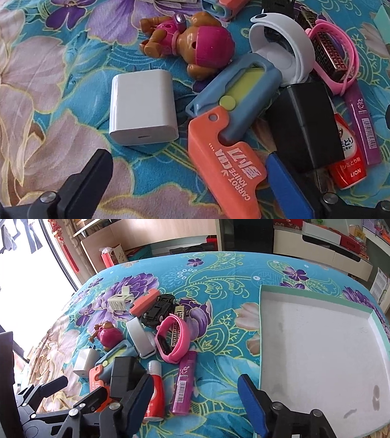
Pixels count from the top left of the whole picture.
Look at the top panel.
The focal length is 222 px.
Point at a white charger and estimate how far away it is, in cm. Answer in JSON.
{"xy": [144, 110], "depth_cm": 12.9}
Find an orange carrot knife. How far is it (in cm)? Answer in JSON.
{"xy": [227, 168], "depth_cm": 11.3}
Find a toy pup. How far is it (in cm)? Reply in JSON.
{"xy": [191, 45], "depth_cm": 15.0}
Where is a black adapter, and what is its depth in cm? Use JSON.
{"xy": [306, 124], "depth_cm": 10.8}
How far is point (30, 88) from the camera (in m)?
0.166
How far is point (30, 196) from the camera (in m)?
0.119
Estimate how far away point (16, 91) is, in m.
0.164
